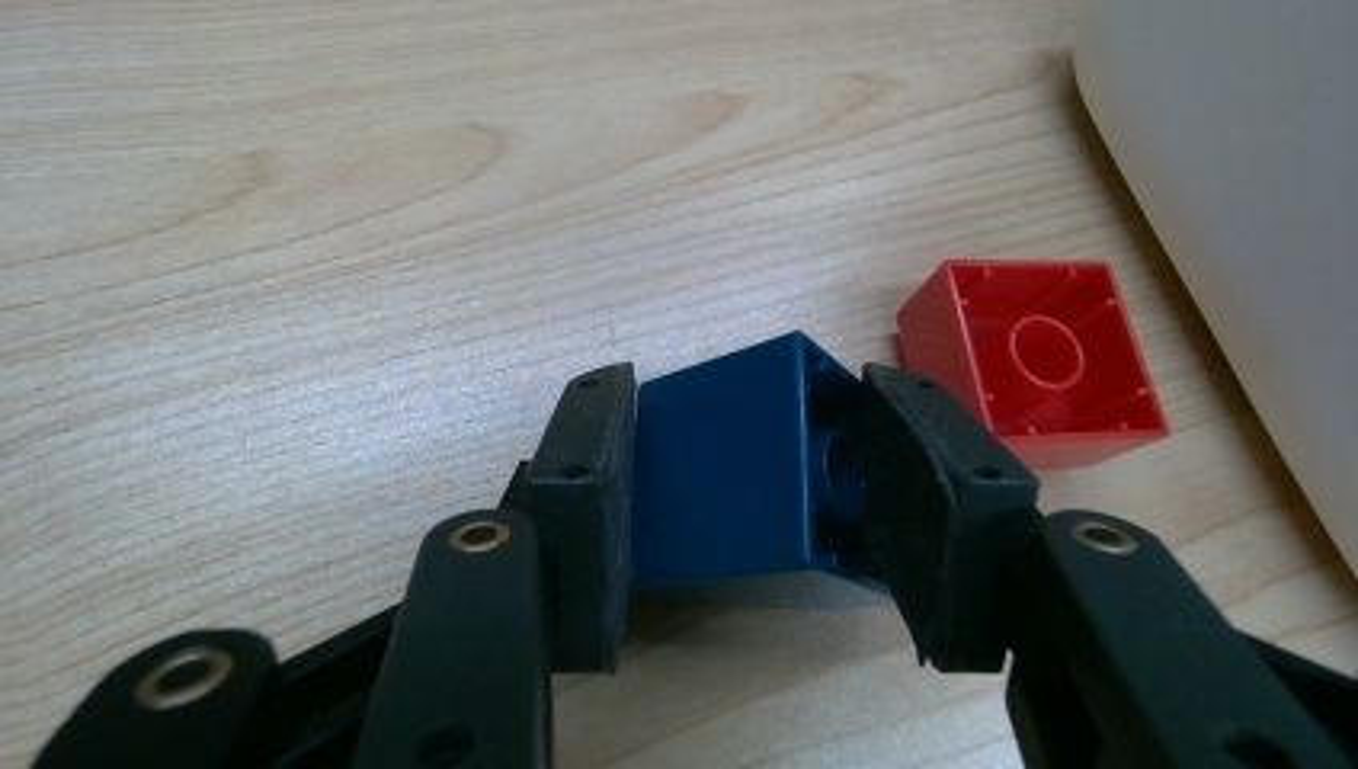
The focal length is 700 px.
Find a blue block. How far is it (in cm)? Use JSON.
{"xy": [747, 495], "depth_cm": 8.1}
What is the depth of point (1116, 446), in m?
0.110
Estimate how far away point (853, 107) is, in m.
0.152
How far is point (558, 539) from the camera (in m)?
0.073
